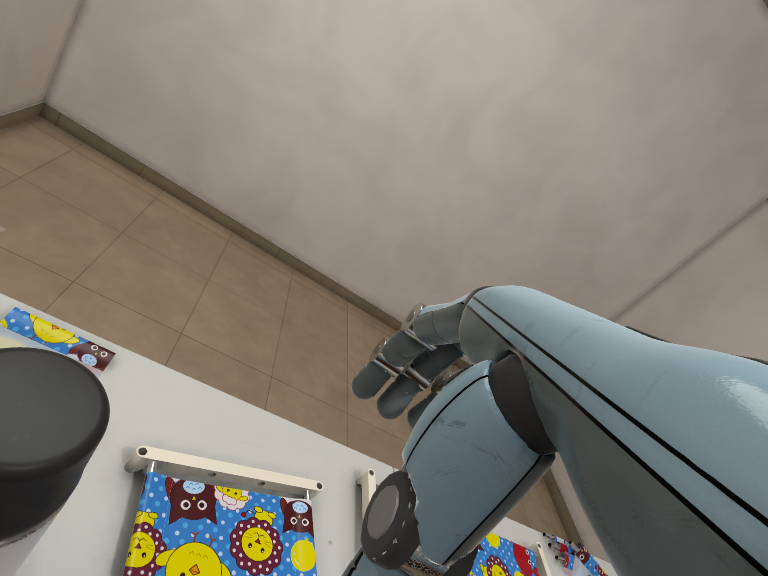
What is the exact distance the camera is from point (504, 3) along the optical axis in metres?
1.982

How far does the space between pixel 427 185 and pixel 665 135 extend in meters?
1.297

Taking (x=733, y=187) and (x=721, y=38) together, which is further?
(x=733, y=187)

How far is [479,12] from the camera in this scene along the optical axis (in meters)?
1.994

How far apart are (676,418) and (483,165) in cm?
246.9

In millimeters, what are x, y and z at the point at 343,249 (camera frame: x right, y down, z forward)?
(-239, -227, 2600)

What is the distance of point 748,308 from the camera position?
2.382 metres

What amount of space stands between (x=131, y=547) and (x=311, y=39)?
6.869 feet

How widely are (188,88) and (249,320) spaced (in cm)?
113.5

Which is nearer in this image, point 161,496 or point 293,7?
point 161,496

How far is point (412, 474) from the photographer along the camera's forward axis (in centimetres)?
10.9

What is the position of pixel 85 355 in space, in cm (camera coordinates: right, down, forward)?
(-39.8, 9.0, 58.7)

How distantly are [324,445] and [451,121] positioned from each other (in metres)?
1.913

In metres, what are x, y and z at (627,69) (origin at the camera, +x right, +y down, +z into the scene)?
(1.200, -1.076, 2.168)

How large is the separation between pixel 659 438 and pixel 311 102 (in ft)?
7.610

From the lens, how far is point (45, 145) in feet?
6.478

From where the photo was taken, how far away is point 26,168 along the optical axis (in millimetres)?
1801

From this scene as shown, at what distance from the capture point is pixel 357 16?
197.0 cm

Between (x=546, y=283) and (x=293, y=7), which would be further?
(x=546, y=283)

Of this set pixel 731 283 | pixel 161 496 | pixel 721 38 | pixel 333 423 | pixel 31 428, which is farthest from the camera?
pixel 731 283

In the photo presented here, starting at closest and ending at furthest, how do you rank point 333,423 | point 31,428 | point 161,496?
point 31,428 → point 161,496 → point 333,423

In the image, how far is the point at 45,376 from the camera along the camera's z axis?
0.262 m

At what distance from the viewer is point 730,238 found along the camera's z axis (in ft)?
8.736
